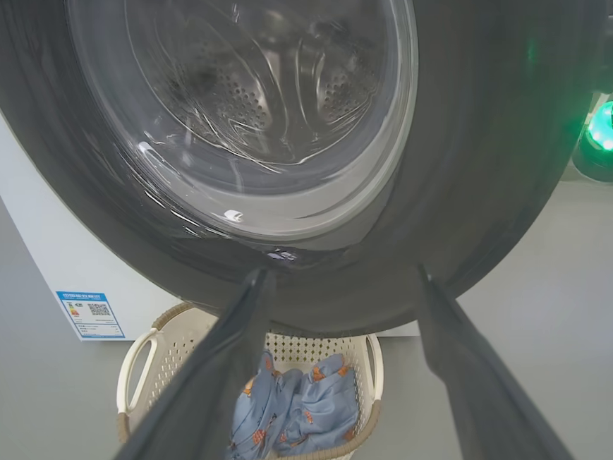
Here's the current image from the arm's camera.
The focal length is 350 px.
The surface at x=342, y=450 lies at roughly 351 millimeters from the camera.
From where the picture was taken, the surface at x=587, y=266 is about 795 millimeters away.
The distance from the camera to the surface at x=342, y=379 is 439 millimeters.
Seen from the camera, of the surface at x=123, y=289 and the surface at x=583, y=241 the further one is the surface at x=583, y=241.
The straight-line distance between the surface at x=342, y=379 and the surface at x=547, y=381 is 383 millimeters.
